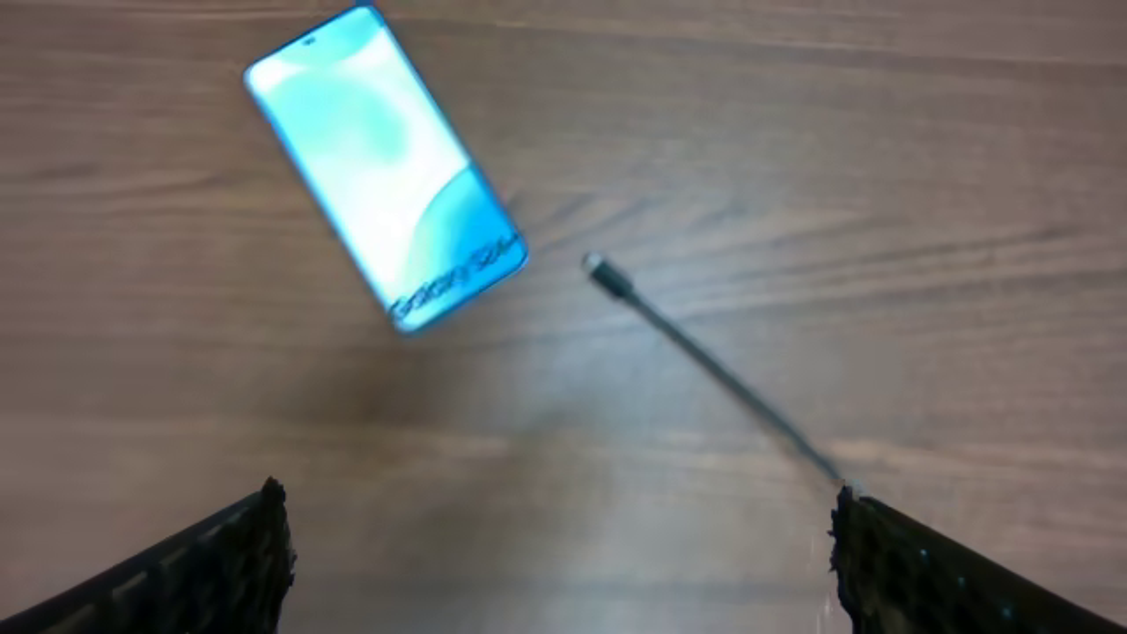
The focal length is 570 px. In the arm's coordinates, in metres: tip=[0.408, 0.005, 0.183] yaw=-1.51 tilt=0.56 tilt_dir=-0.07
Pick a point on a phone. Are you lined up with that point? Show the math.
Phone: pixel (383, 166)
Where the gripper would land: (529, 421)
Gap right in the image ≈ -0.075 m
Gap up in the image ≈ 0.125 m
Image right, in the arm's axes = (cos(yaw), sin(yaw)) = (cos(-1.51), sin(-1.51)) = (0.061, -0.998)
Image up, in the arm's axes = (-sin(yaw), cos(yaw)) = (0.998, 0.061)
Move = gap right · image right + gap up · image up = -0.075 · (0.061, -0.998) + 0.125 · (0.998, 0.061) = (0.120, 0.082) m
Target = tip + move = (0.408, 0.005) + (0.120, 0.082) = (0.528, 0.087) m
Length of the move = √(0.120² + 0.082²) = 0.145 m
Lined up (within 0.02 m)? 0.145 ≥ 0.02, so no
